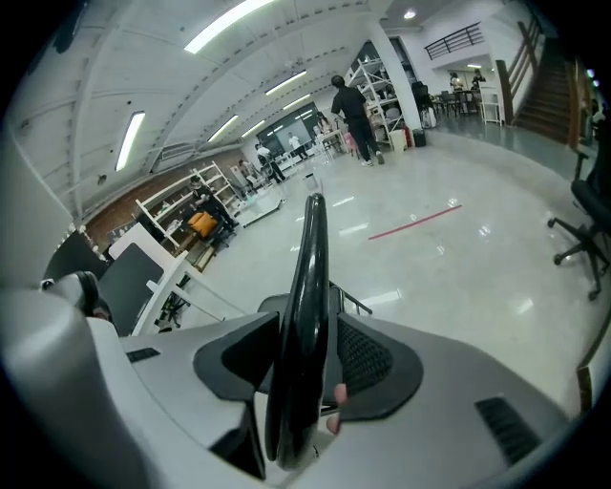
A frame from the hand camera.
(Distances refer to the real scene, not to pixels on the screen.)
Tell me the distance between pixel (x=210, y=206) and pixel (x=260, y=192).
1.38 m
What's nearer the camera in this picture, pixel (x=210, y=206) or pixel (x=261, y=230)?
pixel (x=261, y=230)
closest to cam between pixel (x=422, y=216) and pixel (x=247, y=244)?
pixel (x=422, y=216)
Find the distance between pixel (x=260, y=192) and the camera.
2.79 m
From this vantage point, how far off is pixel (x=221, y=184)?
4.23 m
Pixel (x=201, y=272) is how far from the camera?
2.54 m
